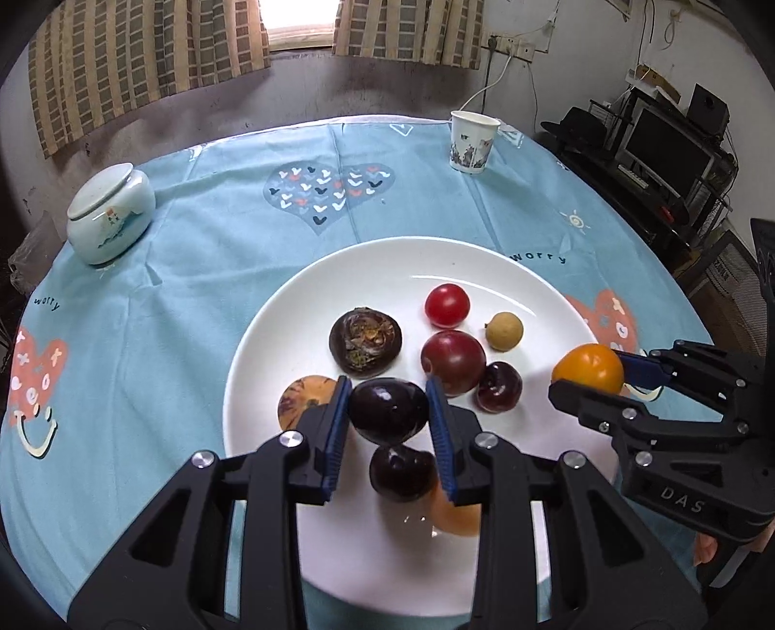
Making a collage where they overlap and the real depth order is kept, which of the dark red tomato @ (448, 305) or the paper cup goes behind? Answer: the paper cup
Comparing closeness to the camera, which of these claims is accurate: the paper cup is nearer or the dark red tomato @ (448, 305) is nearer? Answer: the dark red tomato is nearer
